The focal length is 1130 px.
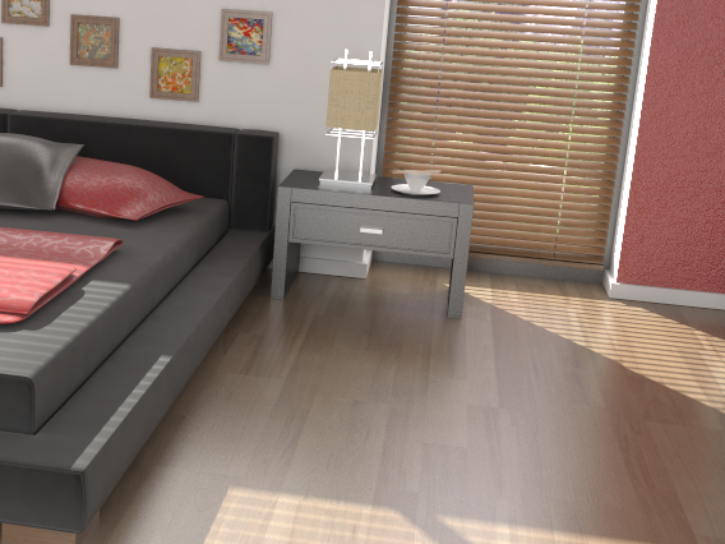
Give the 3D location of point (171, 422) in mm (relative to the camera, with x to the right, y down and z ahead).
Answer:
(-506, 398, 2976)

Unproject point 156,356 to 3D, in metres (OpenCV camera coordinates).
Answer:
(-0.53, 0.22, 2.90)

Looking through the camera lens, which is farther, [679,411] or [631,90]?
[631,90]

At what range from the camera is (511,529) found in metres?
2.58

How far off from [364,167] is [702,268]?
4.52 ft

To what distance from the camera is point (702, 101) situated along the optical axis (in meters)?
4.42

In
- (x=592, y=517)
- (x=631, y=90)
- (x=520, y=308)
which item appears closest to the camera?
(x=592, y=517)

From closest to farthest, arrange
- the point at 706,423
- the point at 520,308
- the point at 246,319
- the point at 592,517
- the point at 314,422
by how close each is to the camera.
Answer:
the point at 592,517, the point at 314,422, the point at 706,423, the point at 246,319, the point at 520,308

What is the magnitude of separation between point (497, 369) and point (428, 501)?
103 cm

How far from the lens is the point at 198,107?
4487 mm

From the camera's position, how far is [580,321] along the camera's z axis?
4.26 m

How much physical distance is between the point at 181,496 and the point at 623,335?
2078 millimetres

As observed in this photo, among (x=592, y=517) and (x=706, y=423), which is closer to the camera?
(x=592, y=517)

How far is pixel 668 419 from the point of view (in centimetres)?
335

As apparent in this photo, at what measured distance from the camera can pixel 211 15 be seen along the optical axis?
4.39 m

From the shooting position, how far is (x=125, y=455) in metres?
2.49

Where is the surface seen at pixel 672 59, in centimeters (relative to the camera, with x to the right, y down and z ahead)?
(116, -80, 440)

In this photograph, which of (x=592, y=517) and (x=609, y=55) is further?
(x=609, y=55)

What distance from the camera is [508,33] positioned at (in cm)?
460

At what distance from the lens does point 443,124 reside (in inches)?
186

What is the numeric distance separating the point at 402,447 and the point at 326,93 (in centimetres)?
188

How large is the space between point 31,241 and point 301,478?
1.18 m

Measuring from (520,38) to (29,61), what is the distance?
1980mm
